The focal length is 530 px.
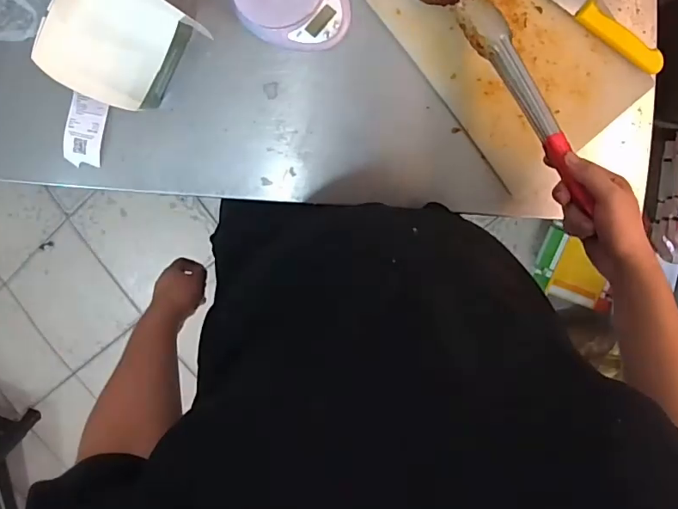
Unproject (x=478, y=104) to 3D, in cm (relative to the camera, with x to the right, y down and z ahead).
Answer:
(16.7, -17.7, 60.1)

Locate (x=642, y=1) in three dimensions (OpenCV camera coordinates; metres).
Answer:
(0.411, -0.329, 0.566)

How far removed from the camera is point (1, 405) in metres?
1.832

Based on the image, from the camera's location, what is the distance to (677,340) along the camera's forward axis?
43.4 centimetres

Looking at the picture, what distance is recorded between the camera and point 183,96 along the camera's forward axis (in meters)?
0.627

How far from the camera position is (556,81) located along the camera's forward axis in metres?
0.592

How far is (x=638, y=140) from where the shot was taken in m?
0.609

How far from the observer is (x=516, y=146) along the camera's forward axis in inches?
24.05

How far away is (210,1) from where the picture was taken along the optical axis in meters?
0.593

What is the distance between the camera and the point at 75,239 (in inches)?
62.89

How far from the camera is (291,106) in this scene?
0.623 meters
